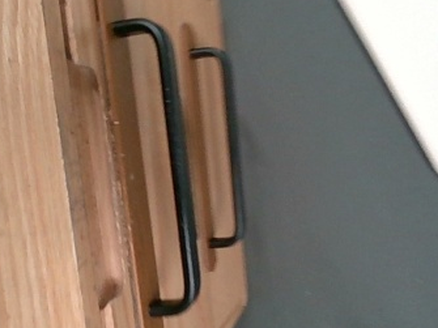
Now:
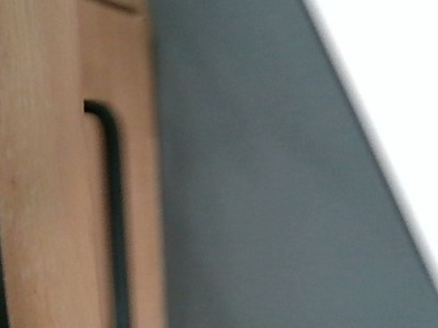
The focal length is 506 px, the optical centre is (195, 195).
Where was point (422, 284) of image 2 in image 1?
[423, 168]
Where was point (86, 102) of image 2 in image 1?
[200, 50]
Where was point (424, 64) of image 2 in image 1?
[411, 16]
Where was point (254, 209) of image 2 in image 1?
[300, 130]
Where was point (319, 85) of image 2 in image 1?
[340, 38]
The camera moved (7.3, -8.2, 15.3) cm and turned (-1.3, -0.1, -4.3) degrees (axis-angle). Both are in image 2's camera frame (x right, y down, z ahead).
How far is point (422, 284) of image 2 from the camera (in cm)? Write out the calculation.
Same point in image 1: (423, 168)
Lens distortion: small
Without the rotation = (423, 168) rotated by (1.3, 0.1, 4.3) degrees = (426, 174)
Shift in y = 174 − 284 = -110 px
Pixels from centre = 174 − 195 = -21 px
Depth = (focal length × move down − pixels from centre × move ahead) ÷ shift = (506 × (-8.2) − (-21) × 15.3) ÷ (-110) = (-4149.2 − (-321.3)) ÷ (-110) = -3827.9 ÷ (-110) = 34.8 cm
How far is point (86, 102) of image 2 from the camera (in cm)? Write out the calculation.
Same point in image 1: (200, 50)
Lens distortion: small
Without the rotation = (200, 50) rotated by (1.3, 0.1, 4.3) degrees = (212, 38)
Shift in x = 212 − 86 = 126 px
Pixels from centre = 212 − 195 = 17 px
Depth = (focal length × move right − pixels from centre × move ahead) ÷ shift = (506 × 7.3 − 17 × 15.3) ÷ 126 = (3693.8 − 260.1) ÷ 126 = 3433.7 ÷ 126 = 27.3 cm
